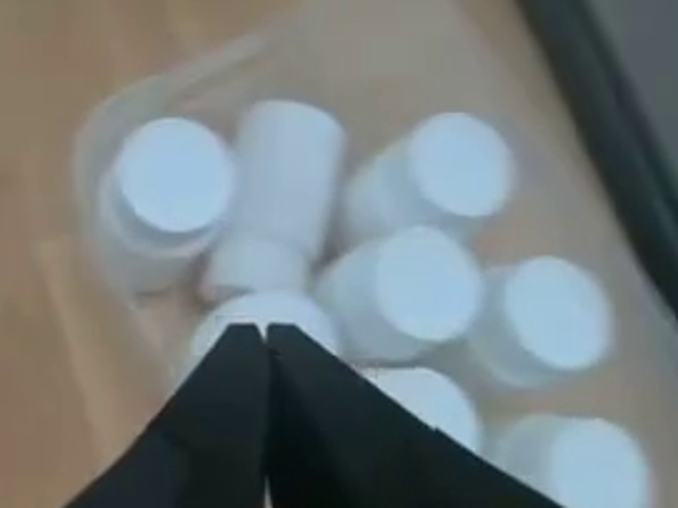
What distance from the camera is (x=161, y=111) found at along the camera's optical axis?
316 millimetres

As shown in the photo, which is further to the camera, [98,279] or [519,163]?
[519,163]

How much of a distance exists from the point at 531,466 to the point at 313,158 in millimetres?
121

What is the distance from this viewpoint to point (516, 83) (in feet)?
1.264

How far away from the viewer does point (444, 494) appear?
6.6cm

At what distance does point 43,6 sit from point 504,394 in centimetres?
22.3

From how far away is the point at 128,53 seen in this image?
317 mm

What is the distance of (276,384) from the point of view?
91 millimetres

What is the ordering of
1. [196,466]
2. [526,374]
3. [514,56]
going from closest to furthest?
1. [196,466]
2. [526,374]
3. [514,56]

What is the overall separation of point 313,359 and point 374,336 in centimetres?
16.2

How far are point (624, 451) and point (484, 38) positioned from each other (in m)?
0.197

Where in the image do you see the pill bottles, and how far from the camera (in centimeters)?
(401, 284), 25.3 centimeters

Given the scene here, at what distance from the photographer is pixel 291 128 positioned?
28.9 cm

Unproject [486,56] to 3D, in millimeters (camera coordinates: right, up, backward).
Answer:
(63, 89, -383)

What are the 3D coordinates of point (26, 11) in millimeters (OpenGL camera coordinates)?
(-123, 97, -304)

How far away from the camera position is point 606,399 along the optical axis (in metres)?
0.358

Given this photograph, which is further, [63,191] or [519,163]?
[519,163]

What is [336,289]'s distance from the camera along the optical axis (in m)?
0.270
